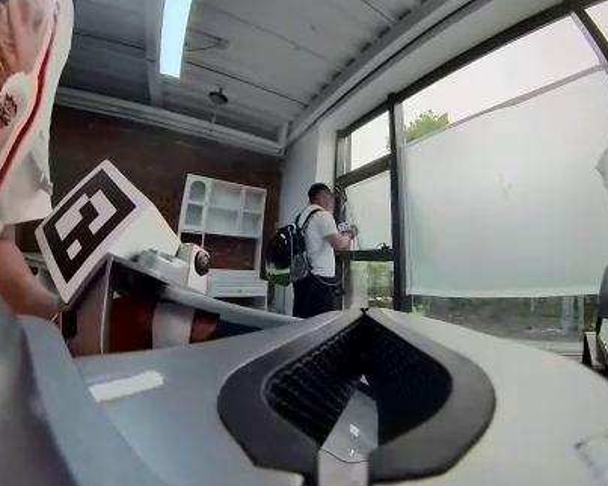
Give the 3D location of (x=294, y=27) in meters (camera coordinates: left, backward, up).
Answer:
(0.183, -1.389, 1.682)

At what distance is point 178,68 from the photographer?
1557 millimetres

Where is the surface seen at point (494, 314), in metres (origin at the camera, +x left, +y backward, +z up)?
(-1.062, -1.035, -0.473)

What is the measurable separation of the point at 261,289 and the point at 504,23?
317.3 cm

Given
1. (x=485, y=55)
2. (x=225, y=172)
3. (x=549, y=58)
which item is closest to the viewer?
(x=549, y=58)

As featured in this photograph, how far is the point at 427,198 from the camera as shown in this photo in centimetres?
144.2

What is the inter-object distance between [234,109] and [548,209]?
3.202 metres

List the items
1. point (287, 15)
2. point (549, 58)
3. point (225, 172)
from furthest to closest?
point (225, 172)
point (287, 15)
point (549, 58)

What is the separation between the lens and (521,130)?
2.639 ft

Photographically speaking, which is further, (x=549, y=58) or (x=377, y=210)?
(x=377, y=210)

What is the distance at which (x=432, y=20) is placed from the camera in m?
0.922

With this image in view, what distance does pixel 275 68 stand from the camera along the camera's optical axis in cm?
187.6

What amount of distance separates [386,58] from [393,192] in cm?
111.2

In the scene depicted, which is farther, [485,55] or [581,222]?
[485,55]

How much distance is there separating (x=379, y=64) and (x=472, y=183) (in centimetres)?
125.3

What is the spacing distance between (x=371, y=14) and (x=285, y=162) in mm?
2149

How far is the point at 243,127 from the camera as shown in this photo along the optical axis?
115.09 inches

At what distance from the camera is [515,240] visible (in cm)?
90.2

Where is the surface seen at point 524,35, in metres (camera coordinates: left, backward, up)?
(-1.313, -0.629, 1.296)

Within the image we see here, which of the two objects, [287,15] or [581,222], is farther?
[287,15]

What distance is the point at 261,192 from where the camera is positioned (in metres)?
2.888

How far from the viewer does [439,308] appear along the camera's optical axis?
1.373 m

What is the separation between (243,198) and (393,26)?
236.0 centimetres
